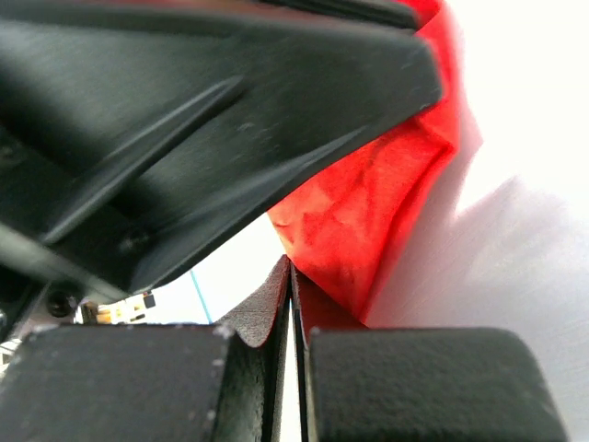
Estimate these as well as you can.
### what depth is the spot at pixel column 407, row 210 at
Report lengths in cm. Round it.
I'd say 9 centimetres.

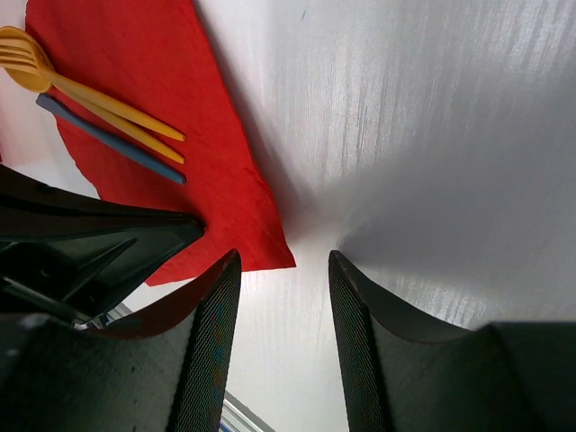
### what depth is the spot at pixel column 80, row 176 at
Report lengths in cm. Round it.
I'd say 30 centimetres.

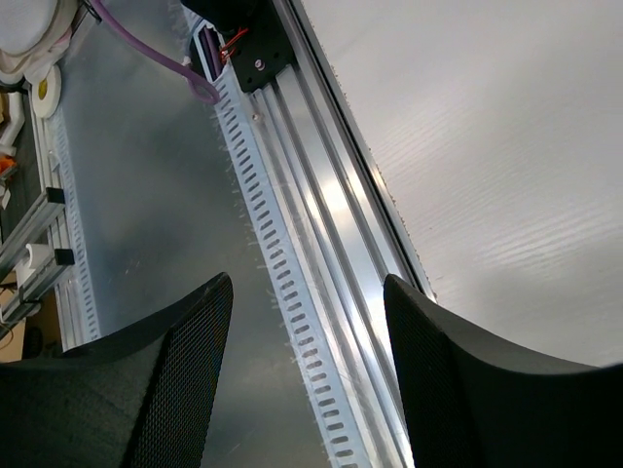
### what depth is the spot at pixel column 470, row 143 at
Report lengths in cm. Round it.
I'd say 28 centimetres.

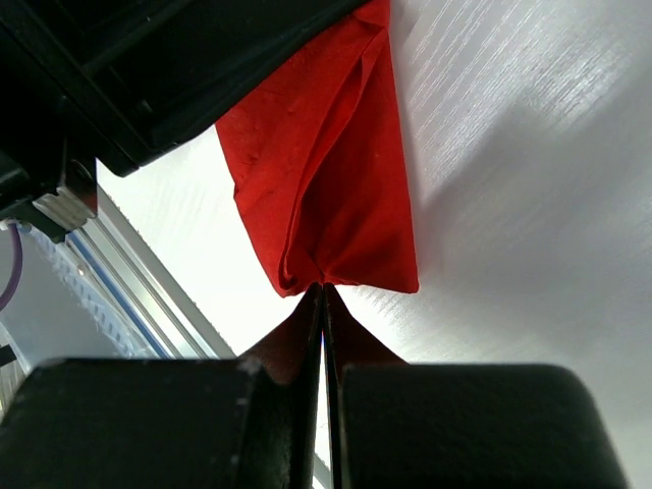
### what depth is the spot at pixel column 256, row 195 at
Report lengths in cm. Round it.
I'd say 14 centimetres.

